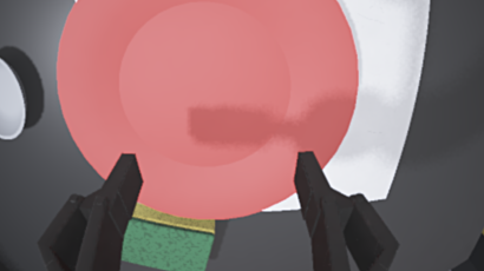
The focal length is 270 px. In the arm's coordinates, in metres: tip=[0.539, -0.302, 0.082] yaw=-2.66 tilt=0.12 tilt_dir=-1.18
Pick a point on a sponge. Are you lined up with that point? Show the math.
Sponge: at (168, 240)
Spot straight below the gripper: (219, 124)
Error right in the image ~ -0.052 m
Error up in the image ~ -0.108 m
Image right, in the arm's axes = (cos(yaw), sin(yaw)) = (cos(-2.66), sin(-2.66)) = (-0.886, -0.463)
Image up, in the arm's axes = (-sin(yaw), cos(yaw)) = (0.463, -0.886)
Move = error right * image right + error up * image up = -0.052 * (-0.886, -0.463) + (-0.108) * (0.463, -0.886) = (-0.004, 0.120) m
Goal = tip + move = (0.539, -0.302) + (-0.004, 0.120) = (0.535, -0.182) m
Distance to move = sqrt((-0.004)**2 + 0.120**2) = 0.120 m
Lined up (within 0.02 m)? 0.120 >= 0.02, so no
